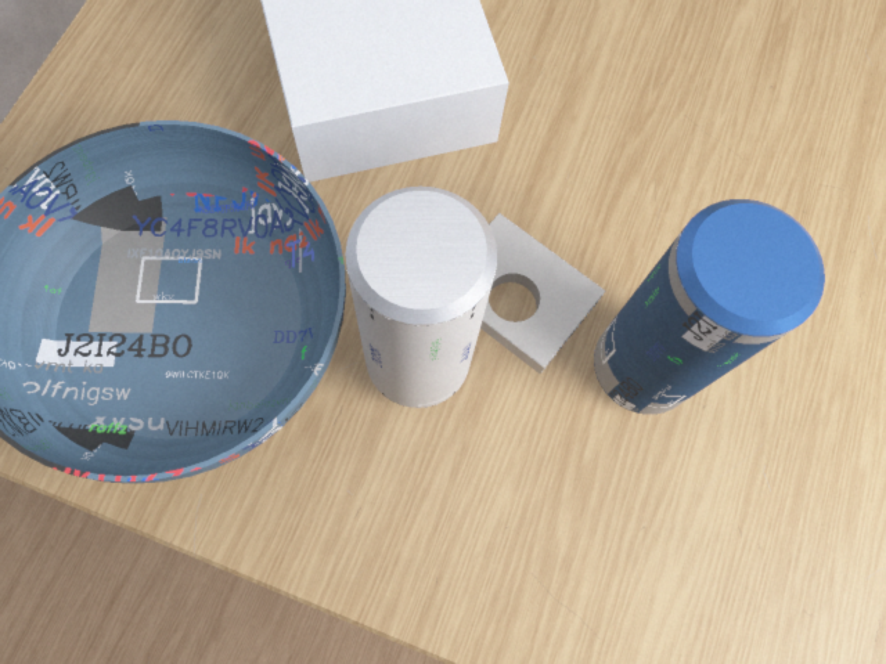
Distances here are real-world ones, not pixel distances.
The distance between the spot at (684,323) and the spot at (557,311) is 114 mm.
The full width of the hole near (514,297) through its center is 27 mm.
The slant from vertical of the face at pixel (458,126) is 0 deg.
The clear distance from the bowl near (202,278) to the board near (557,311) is 51 mm.
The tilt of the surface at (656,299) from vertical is 0 deg.
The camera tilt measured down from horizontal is 71 deg.
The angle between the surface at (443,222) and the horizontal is 0 deg.
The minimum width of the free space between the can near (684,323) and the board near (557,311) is 12 mm.
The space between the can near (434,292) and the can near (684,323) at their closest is 64 mm.
